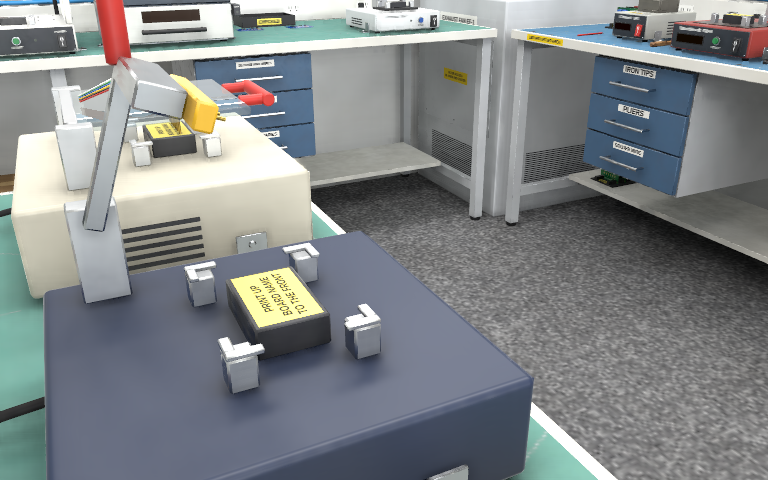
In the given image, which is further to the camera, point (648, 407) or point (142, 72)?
point (648, 407)

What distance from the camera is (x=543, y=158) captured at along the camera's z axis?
2892 mm

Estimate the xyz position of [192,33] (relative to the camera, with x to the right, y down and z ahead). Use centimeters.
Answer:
(-62.5, -67.4, 215.2)

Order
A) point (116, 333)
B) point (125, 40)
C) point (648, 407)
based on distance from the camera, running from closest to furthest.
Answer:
1. point (125, 40)
2. point (116, 333)
3. point (648, 407)

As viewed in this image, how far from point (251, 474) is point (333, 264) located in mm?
207

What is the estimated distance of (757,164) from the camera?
2.115m

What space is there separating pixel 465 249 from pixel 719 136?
3.224 ft

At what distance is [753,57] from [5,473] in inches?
76.28

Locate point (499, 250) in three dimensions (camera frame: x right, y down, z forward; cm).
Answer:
(45.2, 4.1, 258.1)

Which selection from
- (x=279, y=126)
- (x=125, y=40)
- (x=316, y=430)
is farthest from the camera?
(x=279, y=126)

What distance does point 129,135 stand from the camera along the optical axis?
728mm

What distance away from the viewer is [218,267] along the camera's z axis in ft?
1.560

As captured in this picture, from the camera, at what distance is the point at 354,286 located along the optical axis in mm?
447

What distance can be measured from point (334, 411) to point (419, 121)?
309.8 cm

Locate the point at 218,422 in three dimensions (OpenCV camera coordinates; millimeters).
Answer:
(-80, 88, 319)

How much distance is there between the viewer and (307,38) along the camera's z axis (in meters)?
2.297

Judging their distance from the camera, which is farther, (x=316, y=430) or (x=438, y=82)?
(x=438, y=82)

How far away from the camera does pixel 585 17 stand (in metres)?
2.717

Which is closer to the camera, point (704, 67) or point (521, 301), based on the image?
point (704, 67)

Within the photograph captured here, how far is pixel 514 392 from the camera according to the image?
34.7 centimetres

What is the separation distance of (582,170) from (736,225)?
32.68 inches

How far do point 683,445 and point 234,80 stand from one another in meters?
1.700

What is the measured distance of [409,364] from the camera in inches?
14.28
